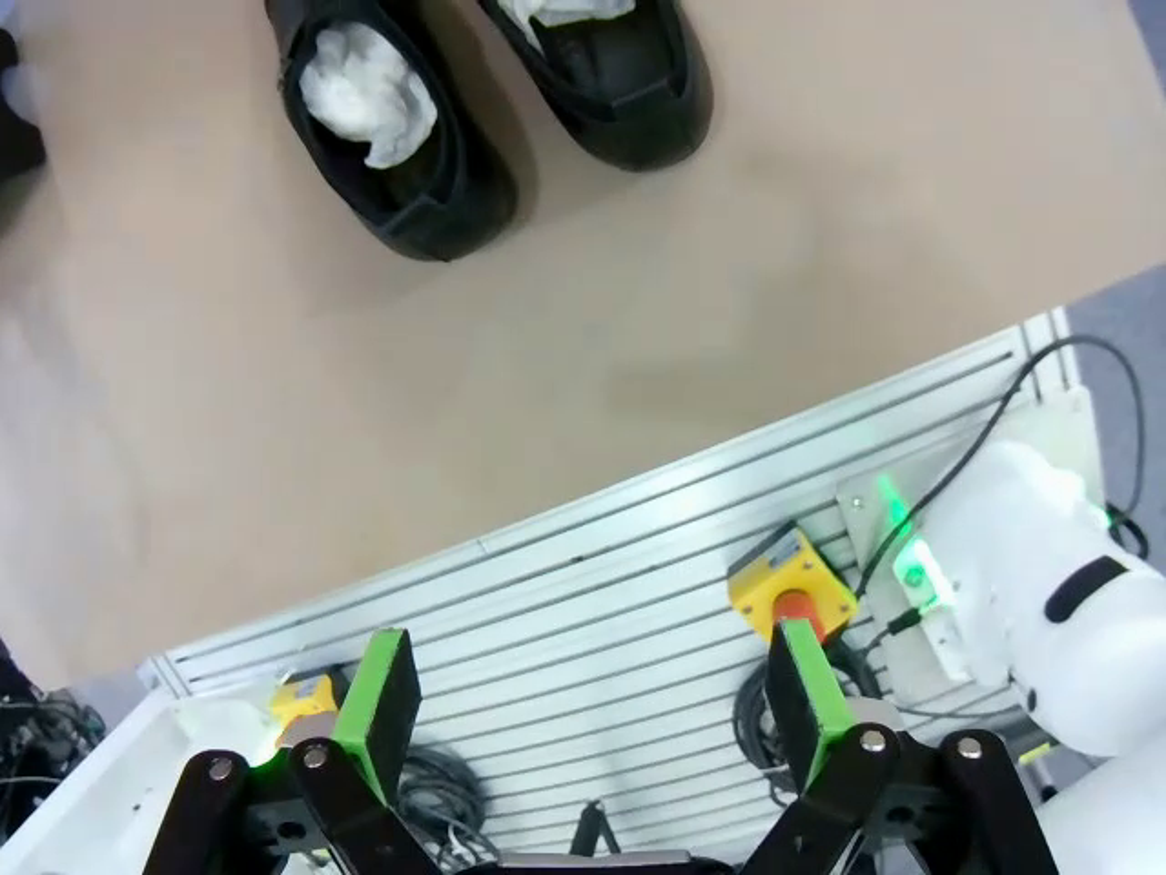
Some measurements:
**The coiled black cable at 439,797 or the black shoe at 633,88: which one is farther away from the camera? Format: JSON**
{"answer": "coiled black cable"}

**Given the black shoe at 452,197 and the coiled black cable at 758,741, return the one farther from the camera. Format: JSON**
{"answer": "coiled black cable"}

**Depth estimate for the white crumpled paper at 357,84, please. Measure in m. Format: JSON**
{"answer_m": 0.263}

